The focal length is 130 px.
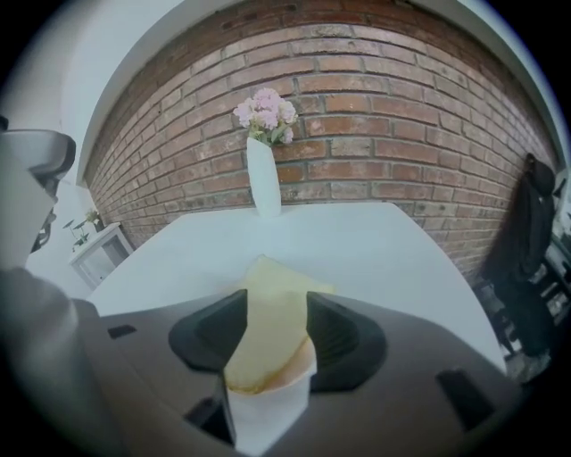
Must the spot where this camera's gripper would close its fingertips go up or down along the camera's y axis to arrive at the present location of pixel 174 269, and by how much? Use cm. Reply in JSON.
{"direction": "down", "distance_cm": 3.7}

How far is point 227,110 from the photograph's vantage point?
0.292 meters

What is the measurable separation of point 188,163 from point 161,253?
317 millimetres

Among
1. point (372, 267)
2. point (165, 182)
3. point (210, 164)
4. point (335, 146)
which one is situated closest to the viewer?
point (372, 267)

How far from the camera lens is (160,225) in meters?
0.606

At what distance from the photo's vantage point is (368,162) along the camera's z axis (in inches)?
11.93

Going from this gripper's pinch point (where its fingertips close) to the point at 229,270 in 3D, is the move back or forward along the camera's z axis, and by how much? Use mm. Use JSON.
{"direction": "forward", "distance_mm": 124}

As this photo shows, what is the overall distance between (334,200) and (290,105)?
27.1cm

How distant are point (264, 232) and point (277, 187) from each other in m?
0.114

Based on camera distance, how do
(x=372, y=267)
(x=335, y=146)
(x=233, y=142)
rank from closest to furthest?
(x=372, y=267) → (x=335, y=146) → (x=233, y=142)

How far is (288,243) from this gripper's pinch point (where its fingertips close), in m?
0.168

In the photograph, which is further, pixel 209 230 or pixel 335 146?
pixel 209 230

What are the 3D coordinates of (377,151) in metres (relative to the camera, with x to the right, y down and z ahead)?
(0.252, -0.201, 0.282)

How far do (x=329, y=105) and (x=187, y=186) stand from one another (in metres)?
0.533

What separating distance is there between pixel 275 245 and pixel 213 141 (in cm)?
36.5

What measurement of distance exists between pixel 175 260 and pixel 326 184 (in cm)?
43.9

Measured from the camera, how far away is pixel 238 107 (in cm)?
23.4

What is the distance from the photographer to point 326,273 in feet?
0.656

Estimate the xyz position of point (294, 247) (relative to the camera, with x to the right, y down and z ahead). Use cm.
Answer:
(2.5, 3.9, 25.9)

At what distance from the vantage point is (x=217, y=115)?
30.2cm

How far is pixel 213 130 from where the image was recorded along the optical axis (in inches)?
12.92

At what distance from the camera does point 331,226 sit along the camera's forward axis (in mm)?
298

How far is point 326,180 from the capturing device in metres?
0.355

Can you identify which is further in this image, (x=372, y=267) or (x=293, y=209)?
(x=293, y=209)

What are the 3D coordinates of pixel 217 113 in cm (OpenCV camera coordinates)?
(-18.7, -33.1, 29.9)

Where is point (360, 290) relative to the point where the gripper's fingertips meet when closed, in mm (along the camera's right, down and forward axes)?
(118, 36, 58)

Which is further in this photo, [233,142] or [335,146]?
[233,142]
